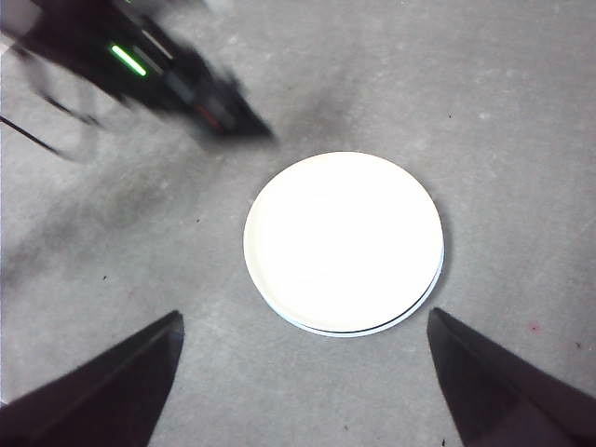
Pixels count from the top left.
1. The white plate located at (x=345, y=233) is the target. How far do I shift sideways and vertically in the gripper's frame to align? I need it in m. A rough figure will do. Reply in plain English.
The in-plane displacement from the gripper axis to the white plate located at (x=345, y=233) amounts to 0.04 meters to the right and 0.11 meters down.
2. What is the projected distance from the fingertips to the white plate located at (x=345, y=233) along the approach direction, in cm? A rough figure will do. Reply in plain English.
The remaining forward travel before the fingers are even with the white plate located at (x=345, y=233) is 32 centimeters.
